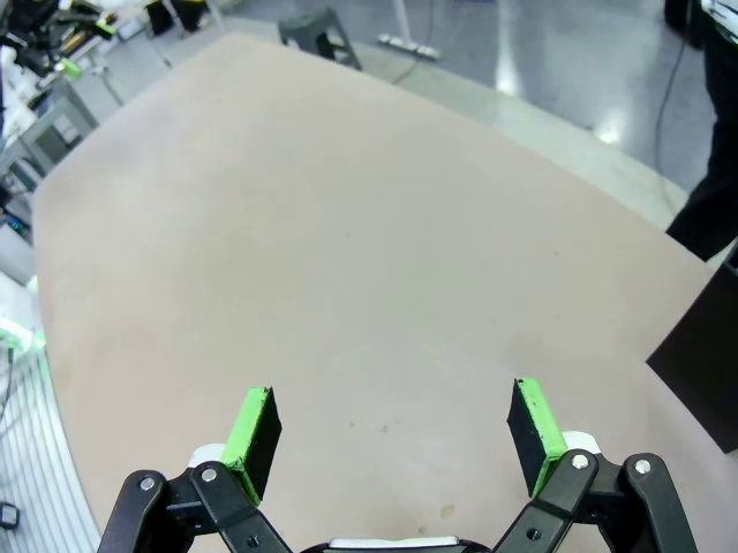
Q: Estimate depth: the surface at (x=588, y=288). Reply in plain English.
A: Around 32.1 centimetres.
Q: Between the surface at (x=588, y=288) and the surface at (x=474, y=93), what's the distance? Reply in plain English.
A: It's about 186.0 centimetres.
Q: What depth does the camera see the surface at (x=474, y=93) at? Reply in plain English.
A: It's 188.3 centimetres away.
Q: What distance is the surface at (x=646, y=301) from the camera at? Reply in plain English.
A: The surface at (x=646, y=301) sits about 30.0 centimetres away.
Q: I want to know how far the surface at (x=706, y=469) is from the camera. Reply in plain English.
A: Maybe 21.9 centimetres.
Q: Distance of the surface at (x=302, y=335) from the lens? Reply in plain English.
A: The surface at (x=302, y=335) sits about 36.3 centimetres away.
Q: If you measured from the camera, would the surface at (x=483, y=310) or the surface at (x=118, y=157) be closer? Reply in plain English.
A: It looks like the surface at (x=483, y=310) is nearer.
